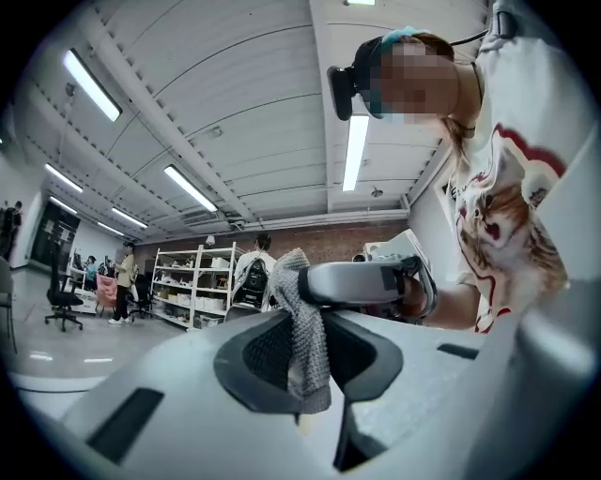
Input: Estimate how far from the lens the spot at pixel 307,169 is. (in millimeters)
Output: Depth: 2319 mm.
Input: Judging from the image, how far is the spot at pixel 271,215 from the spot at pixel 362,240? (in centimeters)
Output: roughly 240.7 cm
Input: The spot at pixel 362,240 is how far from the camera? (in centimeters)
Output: I'd say 319.3 cm.
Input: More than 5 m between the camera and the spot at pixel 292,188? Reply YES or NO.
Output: NO
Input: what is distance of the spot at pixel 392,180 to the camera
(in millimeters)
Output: 2489 mm.
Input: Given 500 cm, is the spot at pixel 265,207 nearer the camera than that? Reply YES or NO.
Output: YES
